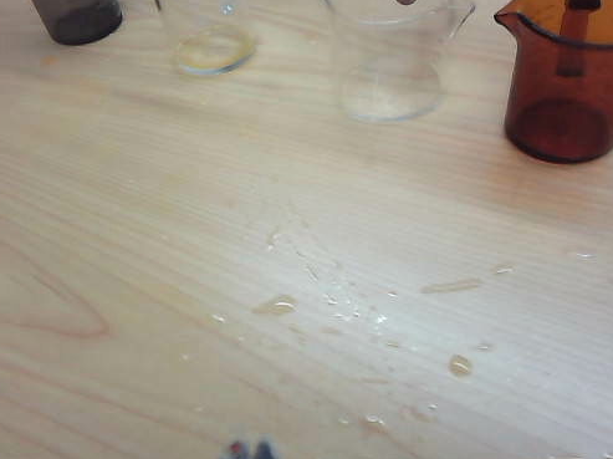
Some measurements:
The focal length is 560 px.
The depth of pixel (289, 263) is 23.6 centimeters.
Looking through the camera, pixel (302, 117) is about 29.9 centimeters away.
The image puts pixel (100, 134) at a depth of 31.0 centimeters.
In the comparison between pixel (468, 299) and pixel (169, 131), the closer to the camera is pixel (468, 299).
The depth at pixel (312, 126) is 29.3 centimeters.
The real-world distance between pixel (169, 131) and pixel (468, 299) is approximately 18.0 centimeters.
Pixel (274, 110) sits 30.5 centimeters from the camera.
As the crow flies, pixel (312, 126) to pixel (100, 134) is 11.7 centimeters.
